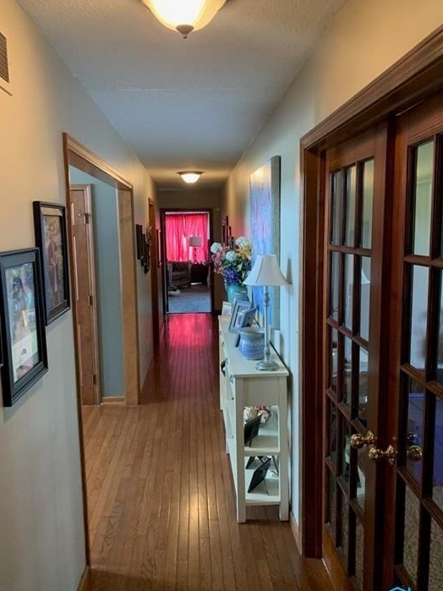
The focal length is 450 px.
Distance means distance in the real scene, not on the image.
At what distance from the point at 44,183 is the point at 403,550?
1798 millimetres

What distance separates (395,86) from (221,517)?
96.0 inches

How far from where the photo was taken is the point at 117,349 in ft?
14.6

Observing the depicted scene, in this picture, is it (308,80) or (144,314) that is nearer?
(308,80)

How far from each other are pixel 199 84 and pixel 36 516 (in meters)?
2.07

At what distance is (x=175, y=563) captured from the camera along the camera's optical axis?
2.32 meters

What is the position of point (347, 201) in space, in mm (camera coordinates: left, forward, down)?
(-502, 1805, -373)

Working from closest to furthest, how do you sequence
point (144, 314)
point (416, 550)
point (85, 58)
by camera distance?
point (416, 550), point (85, 58), point (144, 314)

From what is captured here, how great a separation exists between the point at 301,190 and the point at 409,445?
123cm

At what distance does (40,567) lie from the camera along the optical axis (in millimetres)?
1584

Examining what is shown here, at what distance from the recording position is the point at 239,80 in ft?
7.54

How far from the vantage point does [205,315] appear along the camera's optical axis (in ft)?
29.8

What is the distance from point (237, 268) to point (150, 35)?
7.75 feet

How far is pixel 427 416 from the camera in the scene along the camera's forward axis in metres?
1.25

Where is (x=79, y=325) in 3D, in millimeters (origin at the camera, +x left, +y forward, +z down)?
(1369, 4376, 286)

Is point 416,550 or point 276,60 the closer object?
point 416,550

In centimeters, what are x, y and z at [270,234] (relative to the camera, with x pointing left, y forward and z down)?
(-32, 301, -40)

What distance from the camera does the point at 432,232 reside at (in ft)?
3.89

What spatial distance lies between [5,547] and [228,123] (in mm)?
2894

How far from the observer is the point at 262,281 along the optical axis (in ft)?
8.24

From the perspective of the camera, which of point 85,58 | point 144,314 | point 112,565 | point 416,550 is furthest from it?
point 144,314

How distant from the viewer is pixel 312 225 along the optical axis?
2113 mm

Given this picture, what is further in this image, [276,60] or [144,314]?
[144,314]
